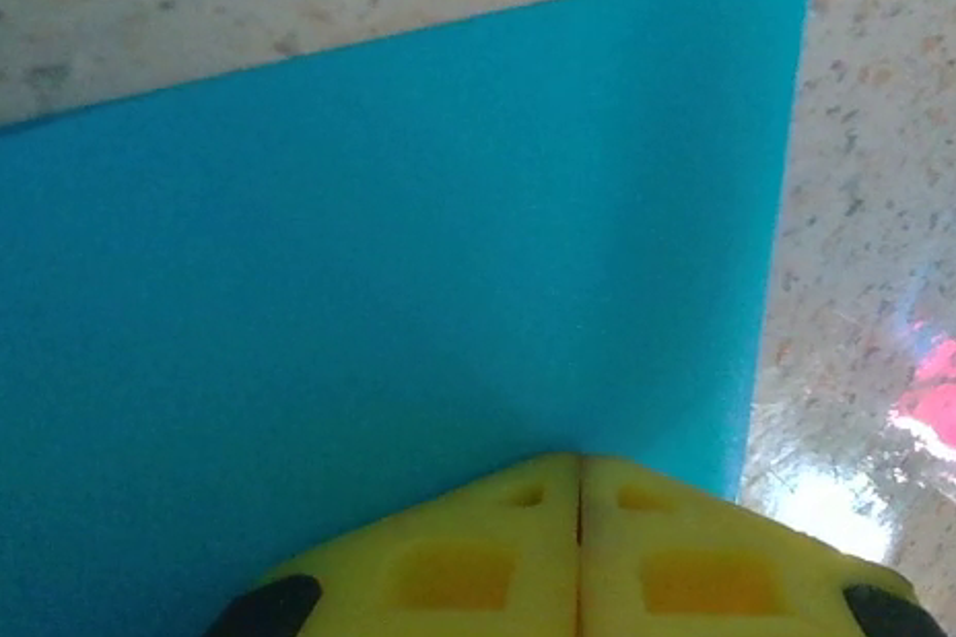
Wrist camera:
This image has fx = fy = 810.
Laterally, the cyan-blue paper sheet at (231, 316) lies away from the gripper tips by 2.5 cm to the left.
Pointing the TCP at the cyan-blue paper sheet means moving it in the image up.
